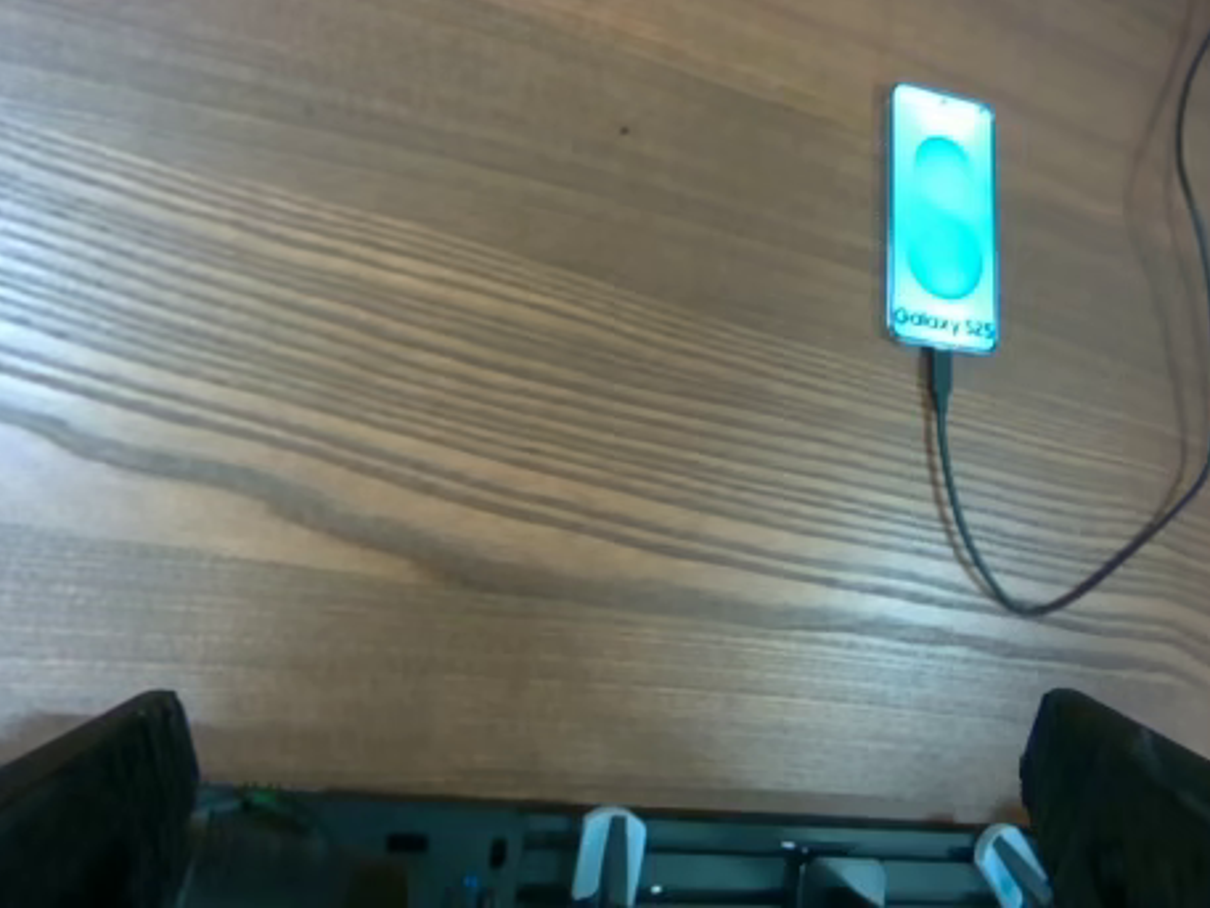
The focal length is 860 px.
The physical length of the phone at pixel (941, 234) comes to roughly 14.4 cm.
